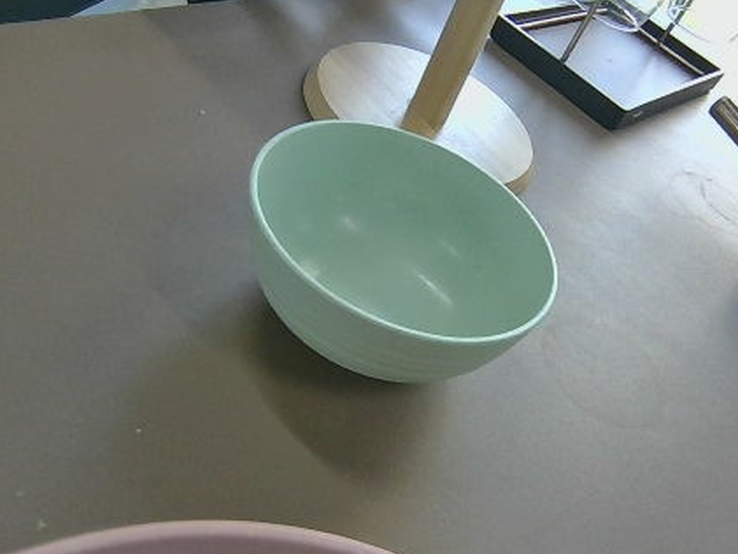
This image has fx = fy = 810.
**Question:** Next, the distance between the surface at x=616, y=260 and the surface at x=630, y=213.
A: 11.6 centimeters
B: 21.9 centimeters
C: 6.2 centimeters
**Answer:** C

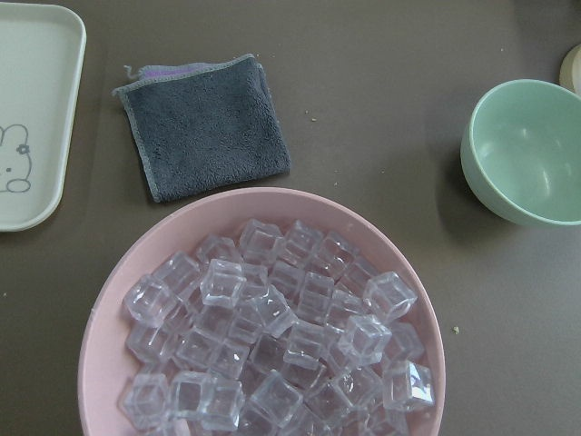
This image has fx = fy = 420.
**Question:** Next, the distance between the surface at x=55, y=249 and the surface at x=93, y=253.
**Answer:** 2.9 centimeters

